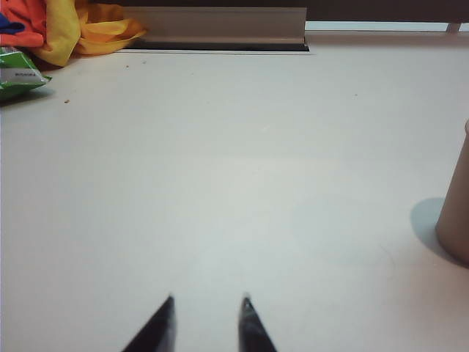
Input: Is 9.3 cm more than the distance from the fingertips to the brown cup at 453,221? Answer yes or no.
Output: no
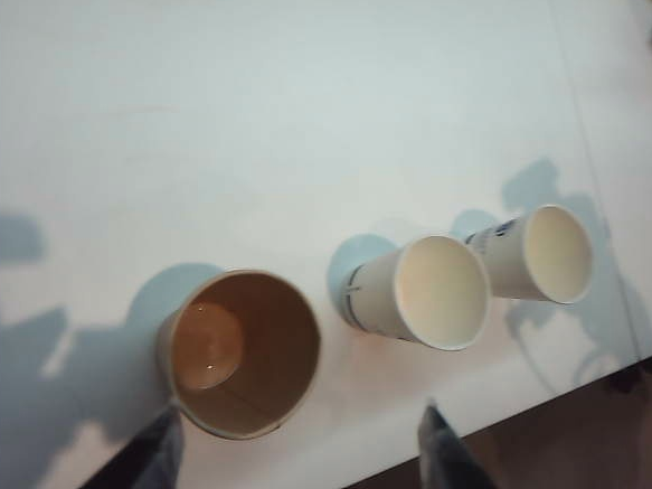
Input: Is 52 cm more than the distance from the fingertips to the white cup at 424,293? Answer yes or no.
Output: yes
